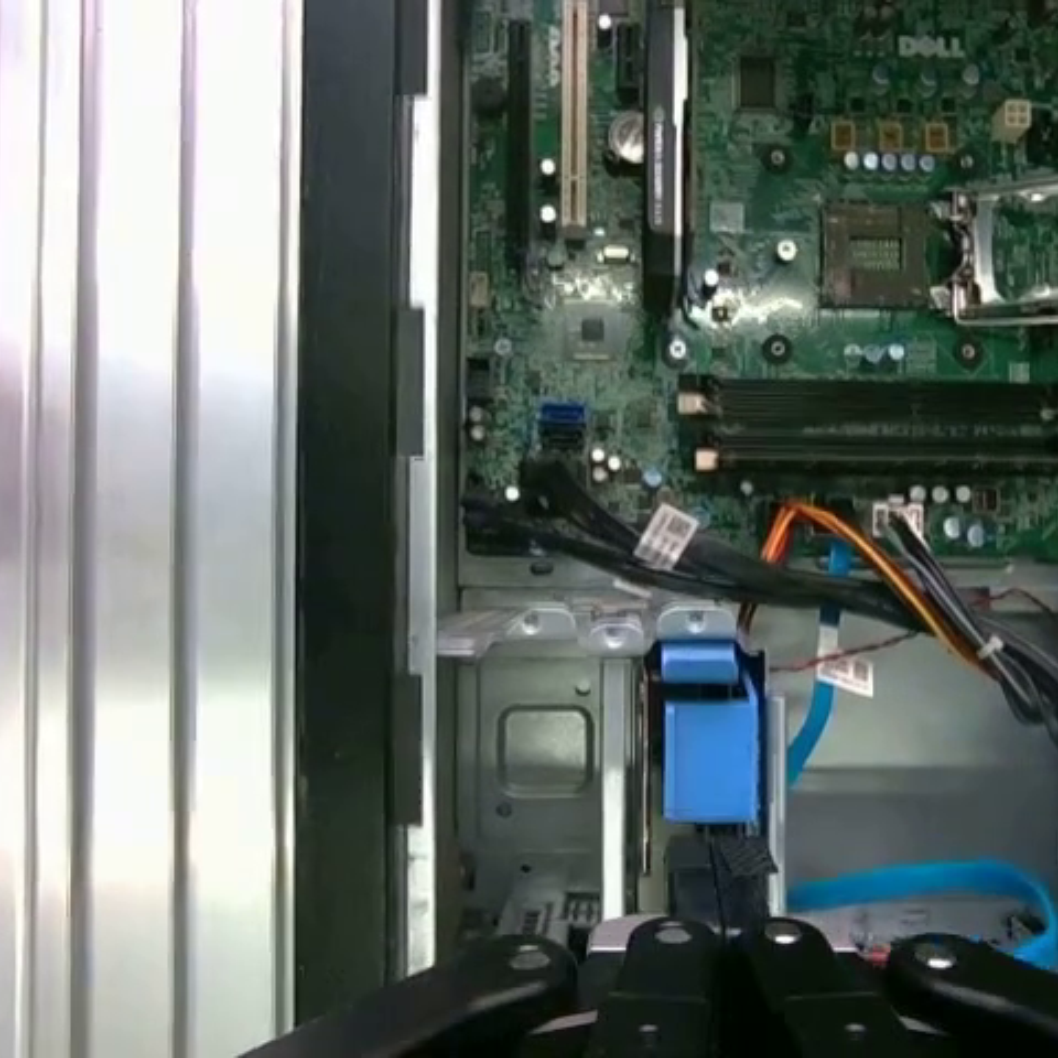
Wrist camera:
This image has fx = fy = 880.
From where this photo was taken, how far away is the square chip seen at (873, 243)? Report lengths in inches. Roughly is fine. I'd say 13 inches.
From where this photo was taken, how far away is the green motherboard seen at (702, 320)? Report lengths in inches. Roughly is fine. I'd say 13 inches.
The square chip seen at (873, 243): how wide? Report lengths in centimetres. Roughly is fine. Maybe 4 centimetres.
